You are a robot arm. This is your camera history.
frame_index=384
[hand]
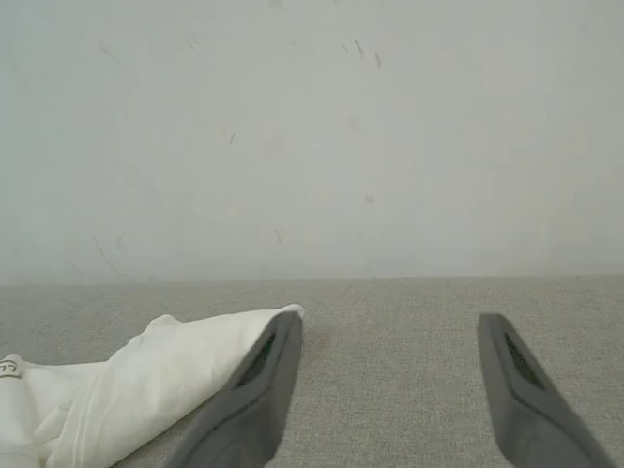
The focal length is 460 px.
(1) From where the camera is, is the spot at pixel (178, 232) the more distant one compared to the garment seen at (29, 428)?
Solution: Yes.
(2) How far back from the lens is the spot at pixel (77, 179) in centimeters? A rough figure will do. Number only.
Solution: 66
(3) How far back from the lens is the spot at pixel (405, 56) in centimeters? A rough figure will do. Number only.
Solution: 48
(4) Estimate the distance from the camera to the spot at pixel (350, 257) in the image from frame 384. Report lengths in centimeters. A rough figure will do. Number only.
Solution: 61
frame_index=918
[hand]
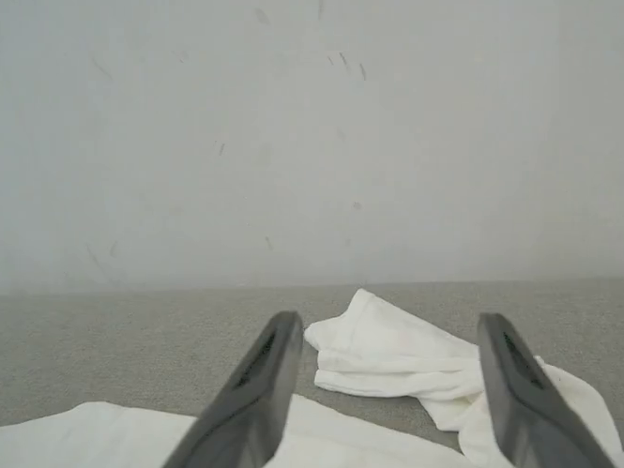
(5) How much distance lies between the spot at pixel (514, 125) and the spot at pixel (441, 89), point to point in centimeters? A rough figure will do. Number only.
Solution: 9
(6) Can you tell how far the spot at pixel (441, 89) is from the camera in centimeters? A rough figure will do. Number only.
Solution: 49
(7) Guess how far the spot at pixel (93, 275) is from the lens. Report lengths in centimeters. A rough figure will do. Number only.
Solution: 73
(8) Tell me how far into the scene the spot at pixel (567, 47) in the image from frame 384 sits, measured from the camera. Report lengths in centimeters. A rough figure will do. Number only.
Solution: 43
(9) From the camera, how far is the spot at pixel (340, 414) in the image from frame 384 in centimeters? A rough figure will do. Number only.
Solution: 29
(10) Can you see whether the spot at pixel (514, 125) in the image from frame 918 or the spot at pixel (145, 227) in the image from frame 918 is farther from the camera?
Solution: spot at pixel (145, 227) in the image from frame 918
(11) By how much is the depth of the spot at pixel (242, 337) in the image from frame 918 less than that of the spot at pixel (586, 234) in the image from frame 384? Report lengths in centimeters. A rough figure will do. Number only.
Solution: 10
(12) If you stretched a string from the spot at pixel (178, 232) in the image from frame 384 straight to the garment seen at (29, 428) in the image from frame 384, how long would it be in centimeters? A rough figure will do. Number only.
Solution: 39
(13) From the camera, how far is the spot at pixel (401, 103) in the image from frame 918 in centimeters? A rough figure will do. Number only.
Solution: 51
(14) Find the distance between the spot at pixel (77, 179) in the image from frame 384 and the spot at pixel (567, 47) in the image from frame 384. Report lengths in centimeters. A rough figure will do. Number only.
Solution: 61
